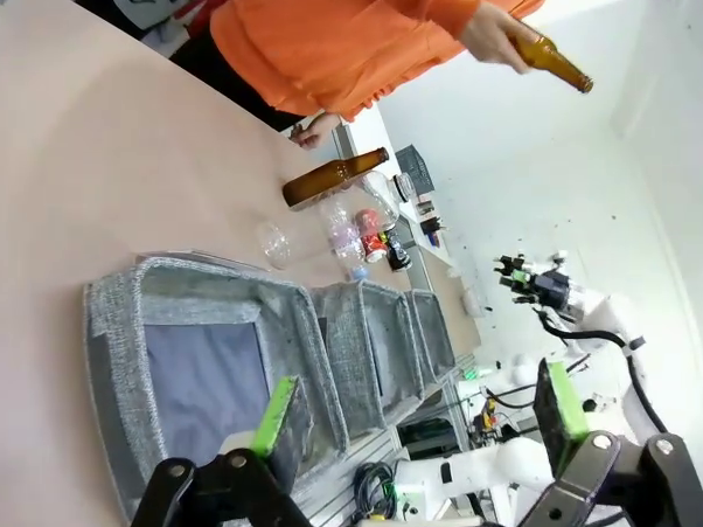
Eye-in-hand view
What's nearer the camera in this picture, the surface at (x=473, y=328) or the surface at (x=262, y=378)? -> the surface at (x=262, y=378)
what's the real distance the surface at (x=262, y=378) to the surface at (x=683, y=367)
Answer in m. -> 3.77 metres
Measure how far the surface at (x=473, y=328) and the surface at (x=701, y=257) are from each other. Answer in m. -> 1.85 metres
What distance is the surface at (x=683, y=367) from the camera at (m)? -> 2.73 metres
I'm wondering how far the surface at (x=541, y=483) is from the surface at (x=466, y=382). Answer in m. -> 1.27 metres
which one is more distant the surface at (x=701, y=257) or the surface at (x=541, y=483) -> the surface at (x=701, y=257)
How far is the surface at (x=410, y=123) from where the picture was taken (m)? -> 2.91 metres
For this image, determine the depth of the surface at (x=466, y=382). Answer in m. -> 2.08 metres
